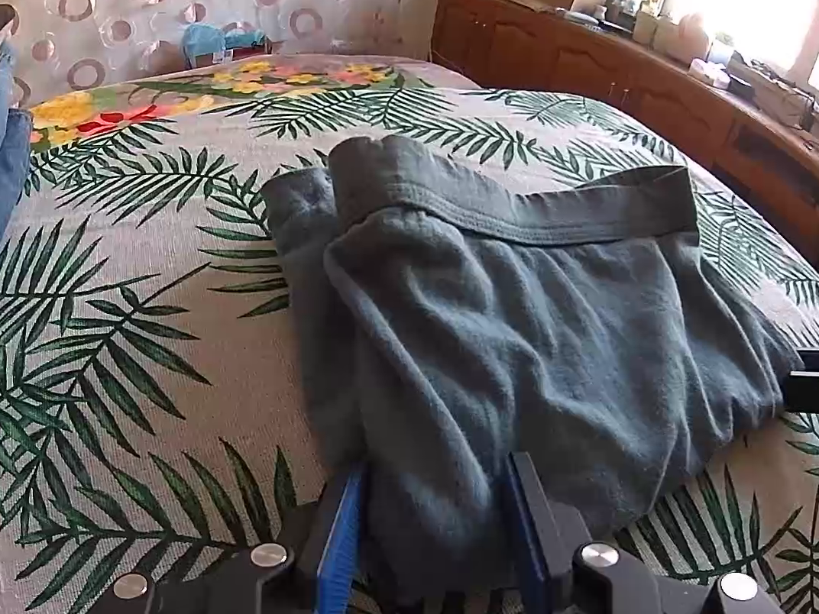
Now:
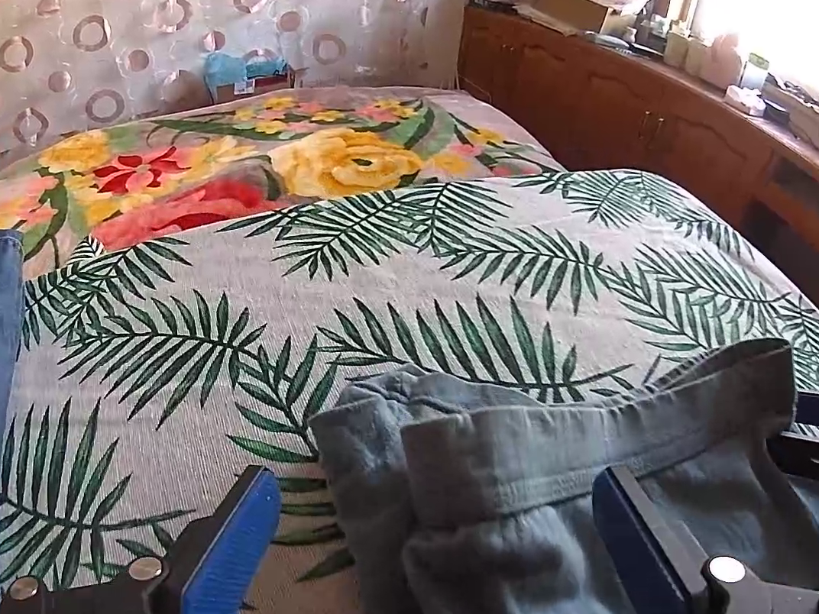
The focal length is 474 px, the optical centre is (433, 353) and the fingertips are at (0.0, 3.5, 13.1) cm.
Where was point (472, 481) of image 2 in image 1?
[378, 179]
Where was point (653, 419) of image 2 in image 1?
[559, 207]
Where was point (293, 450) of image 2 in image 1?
[251, 233]
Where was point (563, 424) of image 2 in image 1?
[468, 177]
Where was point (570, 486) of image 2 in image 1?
[475, 223]
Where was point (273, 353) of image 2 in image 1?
[242, 179]
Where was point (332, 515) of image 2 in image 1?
[279, 272]
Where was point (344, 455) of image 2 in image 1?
[285, 208]
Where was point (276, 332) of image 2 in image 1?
[246, 167]
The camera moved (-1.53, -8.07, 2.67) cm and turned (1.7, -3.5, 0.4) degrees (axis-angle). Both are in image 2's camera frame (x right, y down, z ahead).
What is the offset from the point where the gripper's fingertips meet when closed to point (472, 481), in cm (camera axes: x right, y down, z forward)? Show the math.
In image 1: (378, 179)
Lens distortion: small
With the camera's turn undone = (378, 179) rotated by (-1.7, 3.5, -0.4) degrees = (406, 196)
Shift in y = 196 - 481 = -285 px
Pixels from centre = 196 - 353 = -157 px
Depth = (focal length × move down - pixels from centre × move ahead) / shift = (474 × (-8.07) - (-157) × 2.67) / (-285) = (-3825.18 - (-419.19)) / (-285) = -3405.99 / (-285) = 12.0 cm
Right of the camera = (x - centre x) × depth / focal length = (472 - 433) × 12.0 / 474 = 1.0 cm
Down from the camera = (y - centre y) × depth / focal length = (481 - 353) × 12.0 / 474 = 3.2 cm
From the fingertips = (right, down, depth) - fingertips = (1.0, 3.2, 12.0) - (0.0, 3.5, 13.1) = (1.0, -0.3, -1.1) cm
Between the fingers? yes
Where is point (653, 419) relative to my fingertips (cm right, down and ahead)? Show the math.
In image 1: (559, 207)
Lens distortion: too large to triangulate
Estimated depth ≈ 16.4 cm
Right of the camera ≈ 8.3 cm
Down from the camera ≈ 2.5 cm
From the fingertips = (right, down, depth) - fingertips = (8.3, 2.5, 16.4) - (0.0, 3.5, 13.1) = (8.3, -1.0, 3.3) cm
Between the fingers? no
